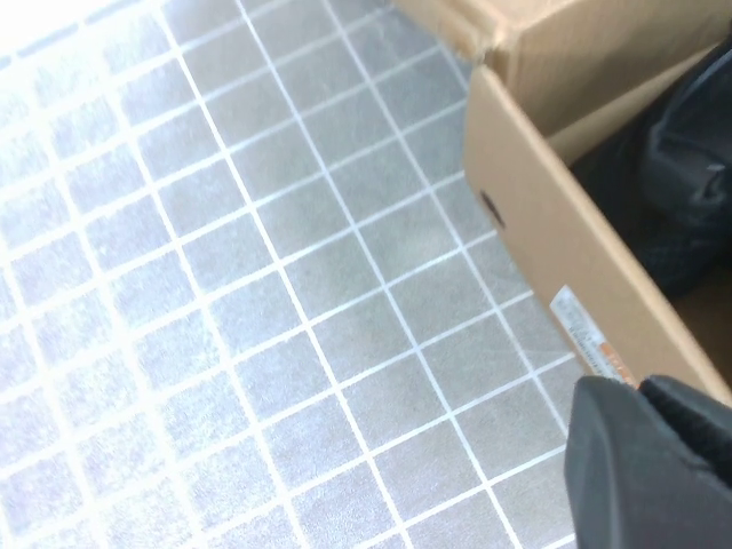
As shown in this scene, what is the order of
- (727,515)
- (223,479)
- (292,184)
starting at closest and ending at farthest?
(727,515) < (223,479) < (292,184)

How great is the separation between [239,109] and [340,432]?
20.5cm

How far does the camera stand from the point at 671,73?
364mm

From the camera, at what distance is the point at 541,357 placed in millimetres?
365

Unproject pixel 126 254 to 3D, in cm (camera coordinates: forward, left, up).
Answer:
(40.9, 13.8, 2.1)

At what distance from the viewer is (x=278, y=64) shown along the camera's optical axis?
1.414ft

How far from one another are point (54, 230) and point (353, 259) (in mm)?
182

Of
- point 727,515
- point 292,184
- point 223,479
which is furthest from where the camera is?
point 292,184

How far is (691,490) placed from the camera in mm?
77

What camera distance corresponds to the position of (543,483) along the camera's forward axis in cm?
34.9

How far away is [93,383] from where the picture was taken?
1.280 ft

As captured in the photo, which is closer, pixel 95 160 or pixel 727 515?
pixel 727 515

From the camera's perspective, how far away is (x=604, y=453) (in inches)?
3.35

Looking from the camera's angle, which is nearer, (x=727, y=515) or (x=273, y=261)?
(x=727, y=515)

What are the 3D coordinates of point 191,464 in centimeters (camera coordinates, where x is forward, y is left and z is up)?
(37.2, 9.1, -9.3)

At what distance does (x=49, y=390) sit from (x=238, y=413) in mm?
110

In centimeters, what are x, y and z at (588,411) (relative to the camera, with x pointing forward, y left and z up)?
(9.9, -3.2, -1.7)

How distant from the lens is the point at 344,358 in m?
0.38

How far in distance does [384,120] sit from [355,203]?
2.14 inches

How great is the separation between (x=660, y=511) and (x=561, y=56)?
26.7cm

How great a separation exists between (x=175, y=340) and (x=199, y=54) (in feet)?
0.60

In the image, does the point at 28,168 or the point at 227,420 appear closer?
the point at 227,420

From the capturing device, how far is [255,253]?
0.40 metres
